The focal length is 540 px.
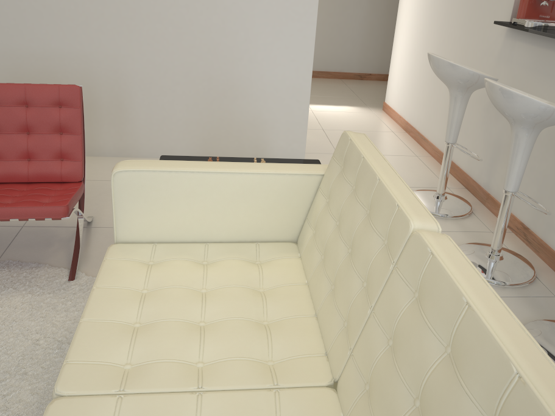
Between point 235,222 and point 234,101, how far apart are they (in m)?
2.14

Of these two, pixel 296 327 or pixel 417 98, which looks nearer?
pixel 296 327

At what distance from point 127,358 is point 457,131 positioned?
2.64 meters

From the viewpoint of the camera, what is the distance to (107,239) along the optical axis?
298 cm

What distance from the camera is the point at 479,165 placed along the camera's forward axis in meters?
3.84

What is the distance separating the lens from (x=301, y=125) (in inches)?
165

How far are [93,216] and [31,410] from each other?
1510mm

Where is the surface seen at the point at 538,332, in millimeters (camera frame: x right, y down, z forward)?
(1148, 545, 2397)

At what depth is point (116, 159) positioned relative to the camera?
409 centimetres

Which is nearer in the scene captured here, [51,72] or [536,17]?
[536,17]

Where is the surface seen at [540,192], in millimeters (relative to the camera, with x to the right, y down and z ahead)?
(1524, -92, 3119)

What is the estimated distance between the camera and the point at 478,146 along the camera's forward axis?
12.6ft

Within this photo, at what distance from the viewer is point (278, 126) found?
417 cm

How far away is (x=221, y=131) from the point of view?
13.6 ft

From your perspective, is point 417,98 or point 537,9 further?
point 417,98

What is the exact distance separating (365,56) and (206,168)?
5.96 metres

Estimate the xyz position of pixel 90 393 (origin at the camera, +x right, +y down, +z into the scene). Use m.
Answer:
(-0.47, 0.47, 1.39)

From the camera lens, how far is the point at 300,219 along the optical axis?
2117 millimetres

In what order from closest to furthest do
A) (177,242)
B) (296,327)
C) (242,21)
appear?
(296,327) < (177,242) < (242,21)

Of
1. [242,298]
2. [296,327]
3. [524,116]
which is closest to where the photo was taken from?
[296,327]

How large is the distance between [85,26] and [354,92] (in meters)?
3.86

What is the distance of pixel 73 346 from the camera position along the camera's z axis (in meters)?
1.54

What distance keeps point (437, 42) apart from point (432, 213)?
1826mm
